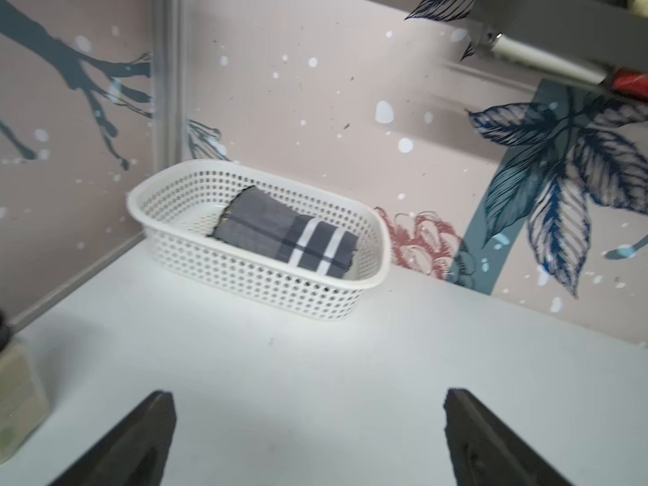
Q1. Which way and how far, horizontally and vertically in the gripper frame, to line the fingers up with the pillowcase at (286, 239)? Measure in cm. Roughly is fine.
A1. left 4; down 12

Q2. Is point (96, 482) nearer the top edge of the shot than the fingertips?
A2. no

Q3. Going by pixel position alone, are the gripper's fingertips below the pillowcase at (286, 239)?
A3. yes

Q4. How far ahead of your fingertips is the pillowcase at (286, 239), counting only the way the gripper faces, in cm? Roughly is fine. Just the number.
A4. 33

